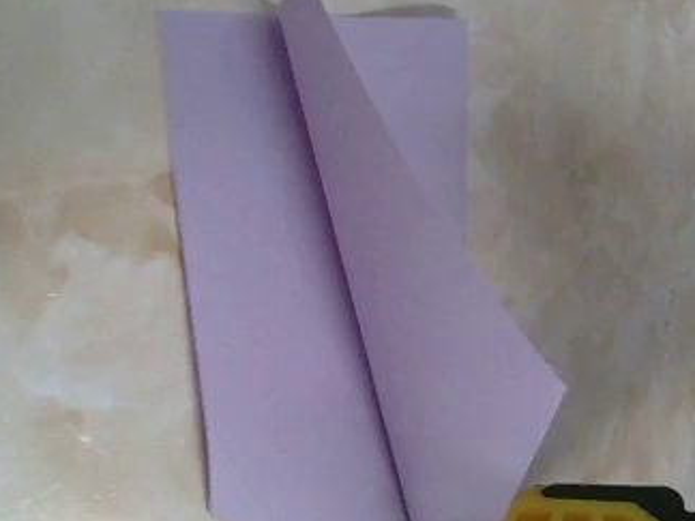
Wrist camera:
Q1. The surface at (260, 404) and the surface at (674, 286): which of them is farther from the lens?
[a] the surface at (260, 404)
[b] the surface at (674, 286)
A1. b

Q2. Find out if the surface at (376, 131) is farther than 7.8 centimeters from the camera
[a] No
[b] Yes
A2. b

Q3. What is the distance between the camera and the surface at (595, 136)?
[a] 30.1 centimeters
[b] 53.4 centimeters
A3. a

